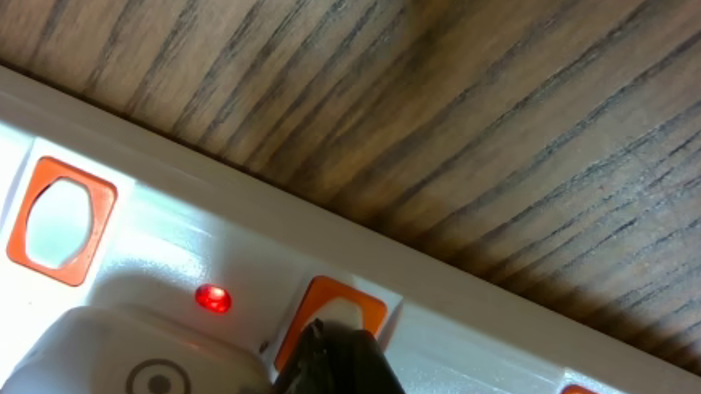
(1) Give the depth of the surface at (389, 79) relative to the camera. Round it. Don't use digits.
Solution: ten centimetres
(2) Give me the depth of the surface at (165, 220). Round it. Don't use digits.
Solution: nine centimetres
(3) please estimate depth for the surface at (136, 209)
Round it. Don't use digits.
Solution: nine centimetres
